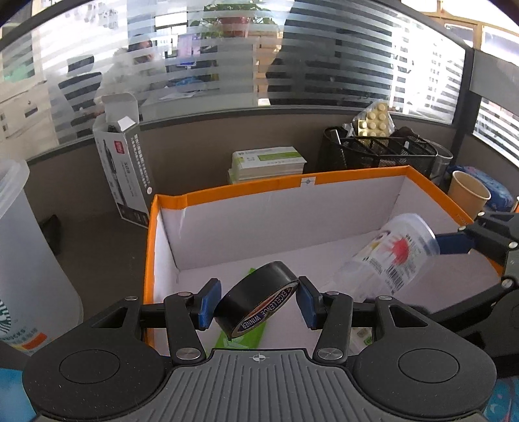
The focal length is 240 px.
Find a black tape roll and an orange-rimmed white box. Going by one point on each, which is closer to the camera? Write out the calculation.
Black tape roll: pixel (247, 305), depth ≈ 10.9 cm
Orange-rimmed white box: pixel (308, 221), depth ≈ 25.9 cm
Compare the depths: 10.9 < 25.9
Closer to the camera: black tape roll
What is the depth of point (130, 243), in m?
0.292
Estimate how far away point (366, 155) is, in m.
0.275
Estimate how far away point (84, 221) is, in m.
0.323
